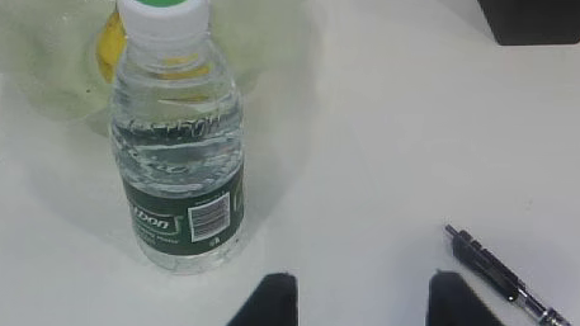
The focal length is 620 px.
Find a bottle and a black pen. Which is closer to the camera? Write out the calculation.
Bottle: at (177, 105), depth: about 25.3 cm
Black pen: at (467, 250), depth: about 37.3 cm
Comparison: 25.3 < 37.3
Closer to the camera: bottle
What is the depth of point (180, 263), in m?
0.34
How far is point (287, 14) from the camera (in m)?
0.43
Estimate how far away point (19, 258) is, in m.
0.34
